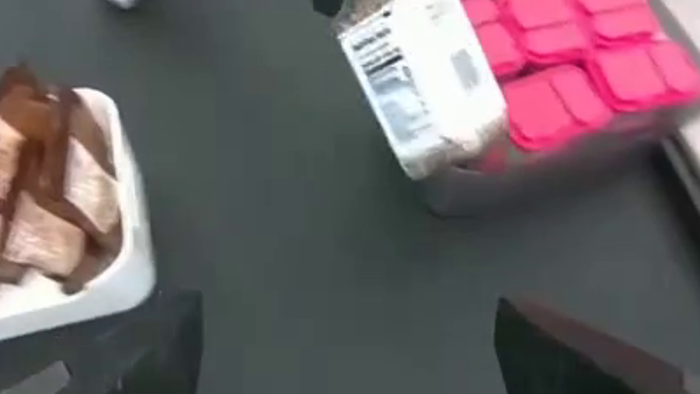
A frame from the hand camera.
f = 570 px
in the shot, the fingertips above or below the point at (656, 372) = above
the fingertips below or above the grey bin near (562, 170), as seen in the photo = below
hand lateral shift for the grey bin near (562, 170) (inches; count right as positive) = 7
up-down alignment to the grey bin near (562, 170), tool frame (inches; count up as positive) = -2
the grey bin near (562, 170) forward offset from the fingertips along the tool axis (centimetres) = 29
